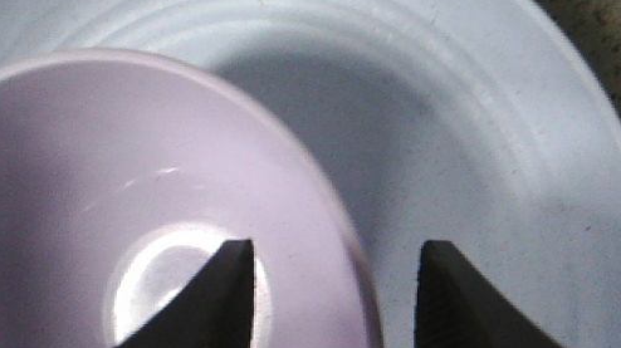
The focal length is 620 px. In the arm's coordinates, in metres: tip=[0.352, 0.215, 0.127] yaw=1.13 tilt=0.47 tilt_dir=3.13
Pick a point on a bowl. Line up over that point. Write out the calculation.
Bowl: pixel (97, 170)
Spot straight below the gripper: (341, 285)
Error right in the image ≈ -0.070 m
Error up in the image ≈ 0.020 m
Image right, in the arm's axes = (cos(yaw), sin(yaw)) = (cos(1.13), sin(1.13)) = (0.427, 0.904)
Image up, in the arm's axes = (-sin(yaw), cos(yaw)) = (-0.904, 0.427)
Move = error right * image right + error up * image up = -0.070 * (0.427, 0.904) + 0.020 * (-0.904, 0.427) = (-0.048, -0.055) m
New position = tip + move = (0.352, 0.215) + (-0.048, -0.055) = (0.304, 0.160) m
Distance to move = sqrt((-0.048)^2 + (-0.055)^2) = 0.073 m
Already lined up (within 0.02 m)? 0.073 >= 0.02, so no
